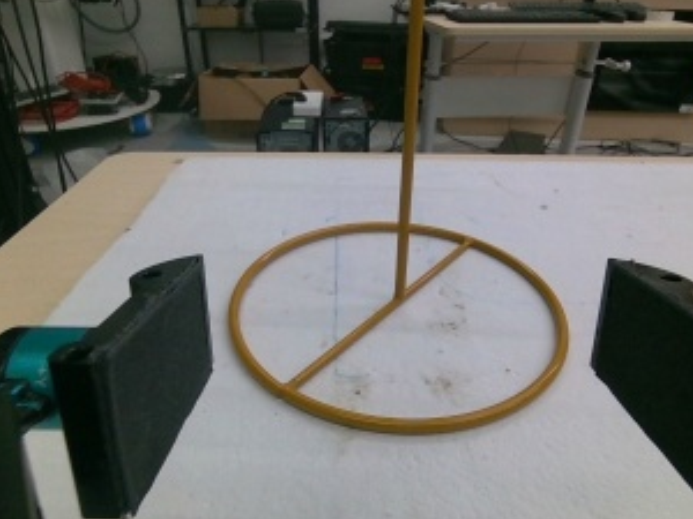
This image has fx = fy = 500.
Give an estimate of the distance between point (100, 464) and point (190, 213). I need it in cm. No need to be exact.
Answer:
28 centimetres
Which of these is closer to the viewer: point (190, 208) or point (93, 190)?
Answer:
point (190, 208)
If you measured from the camera, would point (160, 446) or point (333, 49) be closer?
Answer:
point (160, 446)
